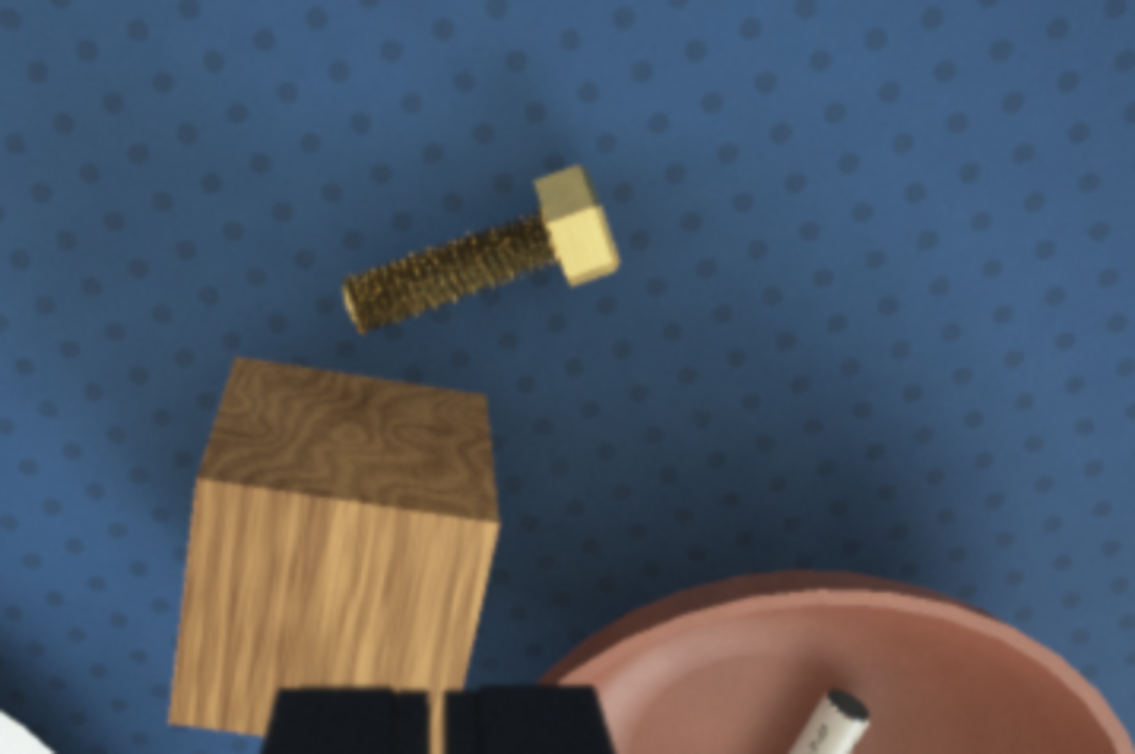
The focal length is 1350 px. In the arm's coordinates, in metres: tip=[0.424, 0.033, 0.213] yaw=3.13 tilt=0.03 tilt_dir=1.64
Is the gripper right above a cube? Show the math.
Cube: at (334, 543)
Going straight down, the gripper lands at: (426, 133)
Gap right in the image ≈ -0.016 m
Gap up in the image ≈ -0.057 m
Image right, in the arm's axes = (cos(yaw), sin(yaw)) = (cos(3.13), sin(3.13)) = (-1.000, 0.012)
Image up, in the arm's axes = (-sin(yaw), cos(yaw)) = (-0.012, -1.000)
Move = gap right × image right + gap up × image up = -0.016 × (-1.000, 0.012) + (-0.057) × (-0.012, -1.000) = (0.017, 0.057) m
Goal = tip + move = (0.424, 0.033) + (0.017, 0.057) = (0.441, 0.090) m
Length of the move = √(0.017² + 0.057²) = 0.059 m
Lined up (within 0.02 m)? 0.059 ≥ 0.02, so no
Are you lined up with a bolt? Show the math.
Bolt: at (489, 258)
Going straight down, the gripper lands at: (426, 133)
Gap right in the image ≈ 0.011 m
Gap up in the image ≈ -0.020 m
Image right, in the arm's axes = (cos(yaw), sin(yaw)) = (cos(3.13), sin(3.13)) = (-1.000, 0.012)
Image up, in the arm's axes = (-sin(yaw), cos(yaw)) = (-0.012, -1.000)
Move = gap right × image right + gap up × image up = 0.011 × (-1.000, 0.012) + (-0.020) × (-0.012, -1.000) = (-0.011, 0.020) m
Goal = tip + move = (0.424, 0.033) + (-0.011, 0.020) = (0.413, 0.053) m
Length of the move = √((-0.011)² + 0.020²) = 0.023 m
Lined up (within 0.02 m)? 0.023 ≥ 0.02, so no
